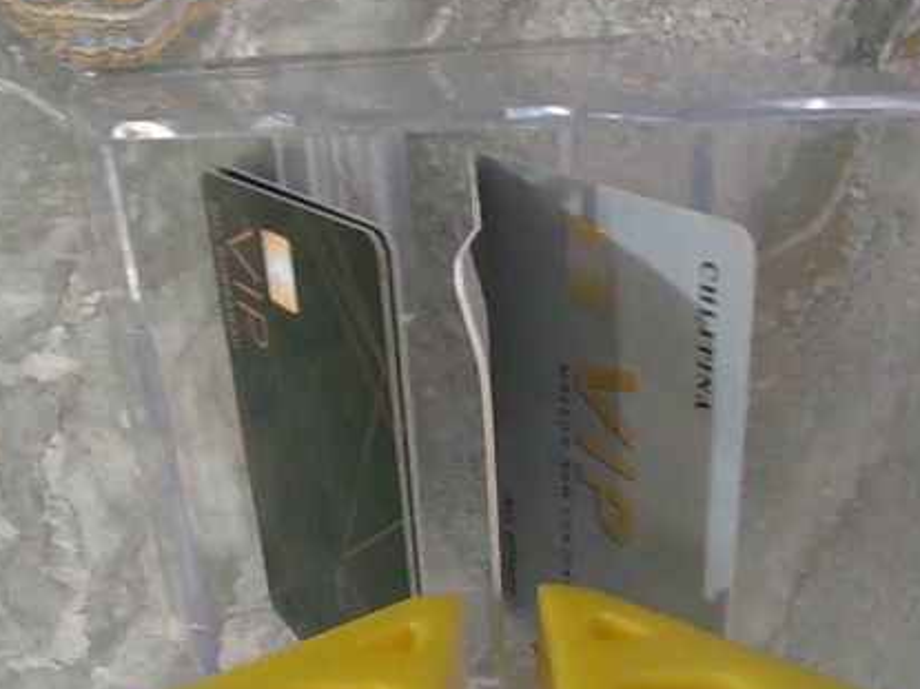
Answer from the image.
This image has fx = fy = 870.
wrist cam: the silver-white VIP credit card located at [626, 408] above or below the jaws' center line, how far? 1.5 centimeters up
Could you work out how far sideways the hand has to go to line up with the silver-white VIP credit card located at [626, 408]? 1.6 centimeters to the right
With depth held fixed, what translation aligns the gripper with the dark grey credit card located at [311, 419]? 2.6 centimeters to the left and 0.1 centimeters up
